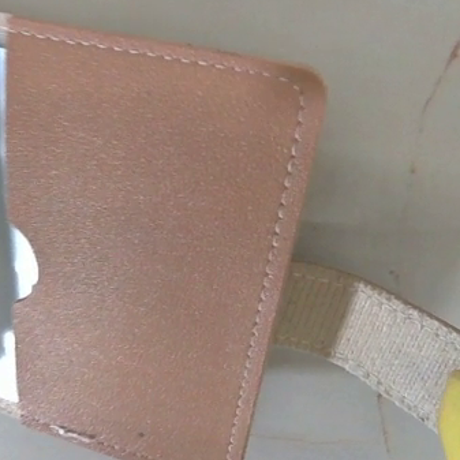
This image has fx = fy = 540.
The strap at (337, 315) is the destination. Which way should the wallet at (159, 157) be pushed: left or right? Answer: right
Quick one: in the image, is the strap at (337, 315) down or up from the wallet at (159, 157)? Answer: down
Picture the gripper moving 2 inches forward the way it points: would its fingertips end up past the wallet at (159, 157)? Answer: yes
